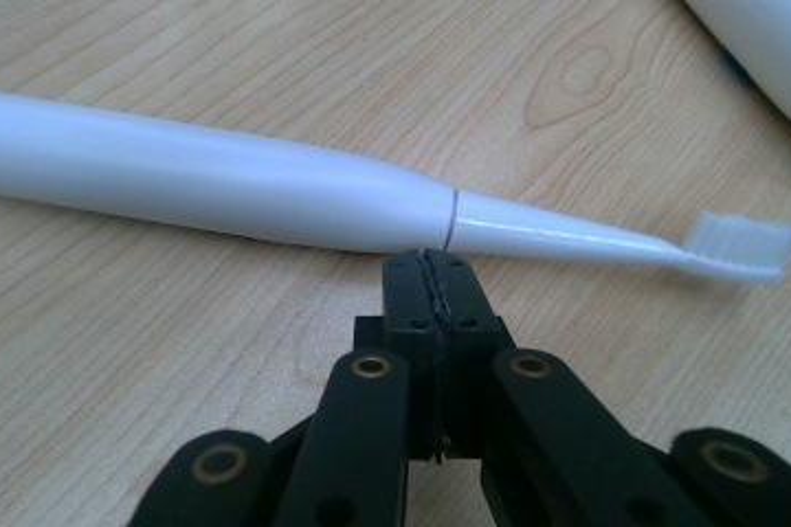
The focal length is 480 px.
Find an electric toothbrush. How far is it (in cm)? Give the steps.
Position in the image: (234, 187)
Opposite edges: (337, 250), (353, 154)
Size in pixels = sqrt((353 - 337)^2 + (250 - 154)^2) = 97 px
Real size: about 2.4 cm
Depth = focal length * real size / size in pixels = 480 * 2.4 / 97 = 11.9 cm
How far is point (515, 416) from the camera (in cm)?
6.4
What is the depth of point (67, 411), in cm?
10.8
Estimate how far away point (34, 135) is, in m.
0.114
